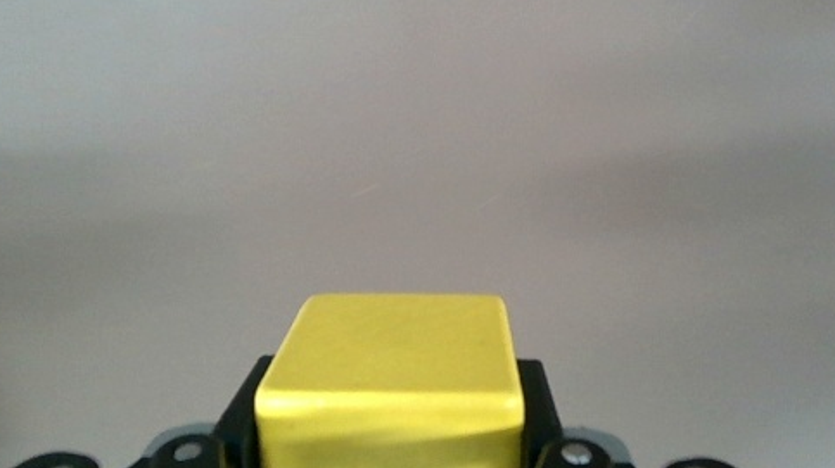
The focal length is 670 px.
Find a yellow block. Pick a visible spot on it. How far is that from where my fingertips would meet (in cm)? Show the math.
Where the fingertips would meet: pixel (404, 396), depth ~ 16.4 cm
Yellow block: pixel (393, 408), depth ~ 12.0 cm
Ahead = object depth - fingertip depth = 12.0 - 16.4 = -4.4 cm
Right of the fingertips ~ 0.1 cm
Down from the fingertips ~ -1.4 cm
Straight-line distance = sqrt(ahead**2 + right**2 + down**2) = sqrt((-4.4)**2 + 0.1**2 + (-1.4)**2) = 4.6 cm
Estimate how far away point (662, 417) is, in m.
0.589
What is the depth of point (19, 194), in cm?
54.5
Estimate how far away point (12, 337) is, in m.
0.579
